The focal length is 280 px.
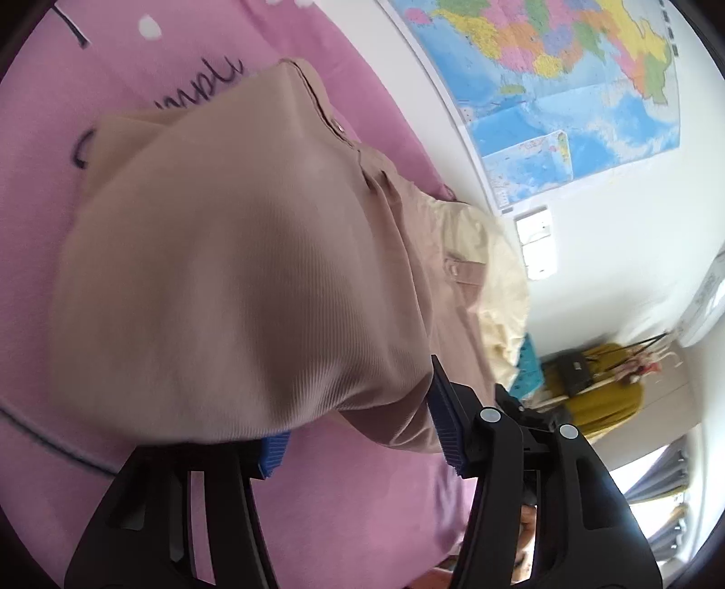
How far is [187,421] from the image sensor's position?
5.8 cm

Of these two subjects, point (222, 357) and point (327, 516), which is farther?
point (327, 516)

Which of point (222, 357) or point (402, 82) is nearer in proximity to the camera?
point (222, 357)

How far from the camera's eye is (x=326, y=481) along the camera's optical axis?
0.12m

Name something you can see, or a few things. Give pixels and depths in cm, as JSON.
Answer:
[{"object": "beige garment", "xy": [254, 281], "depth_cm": 7.3}]

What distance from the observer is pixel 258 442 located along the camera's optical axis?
7.0 centimetres

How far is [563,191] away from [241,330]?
637mm

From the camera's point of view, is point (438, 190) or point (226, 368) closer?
point (226, 368)

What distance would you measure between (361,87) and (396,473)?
460 mm

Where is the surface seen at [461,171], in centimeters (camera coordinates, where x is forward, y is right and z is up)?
(45.4, 18.0, 22.1)

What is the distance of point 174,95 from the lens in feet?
0.33

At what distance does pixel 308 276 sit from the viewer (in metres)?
0.08

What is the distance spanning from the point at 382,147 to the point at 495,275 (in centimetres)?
29.5

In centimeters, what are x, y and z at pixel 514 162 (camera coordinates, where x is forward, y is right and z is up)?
(42.2, 28.2, 24.2)

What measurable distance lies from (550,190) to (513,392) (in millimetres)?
703

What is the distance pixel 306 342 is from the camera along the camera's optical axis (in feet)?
0.24

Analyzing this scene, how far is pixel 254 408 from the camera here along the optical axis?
0.07 m

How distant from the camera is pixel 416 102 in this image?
14.07 inches
